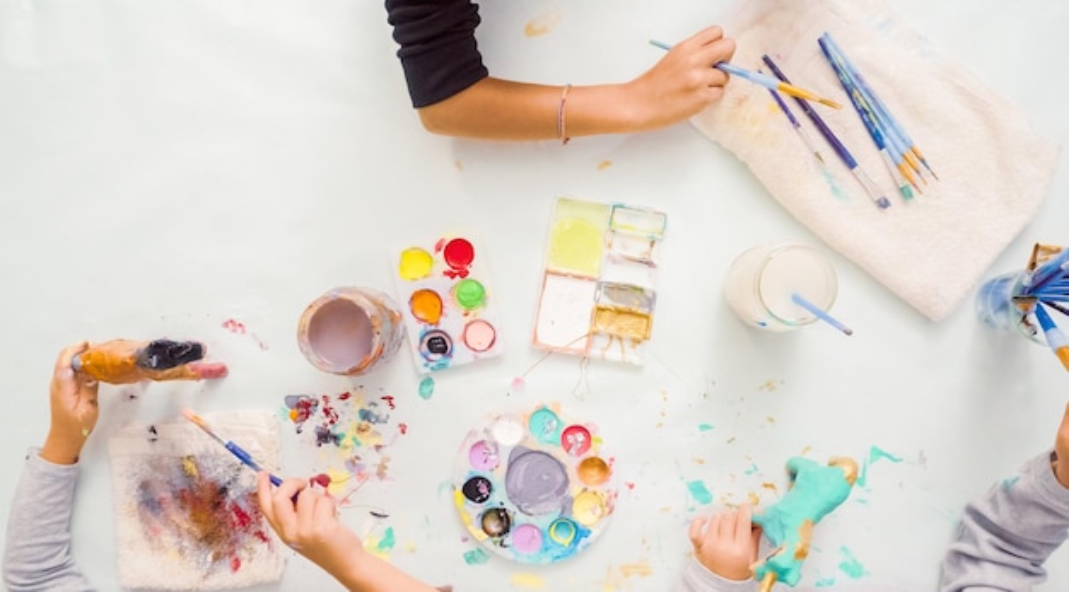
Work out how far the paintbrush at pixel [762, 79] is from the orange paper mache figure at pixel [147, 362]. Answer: Approximately 0.67 metres.
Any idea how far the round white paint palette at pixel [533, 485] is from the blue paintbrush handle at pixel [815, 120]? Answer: Approximately 0.47 metres.
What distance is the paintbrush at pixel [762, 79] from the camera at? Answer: Approximately 1.28 metres.
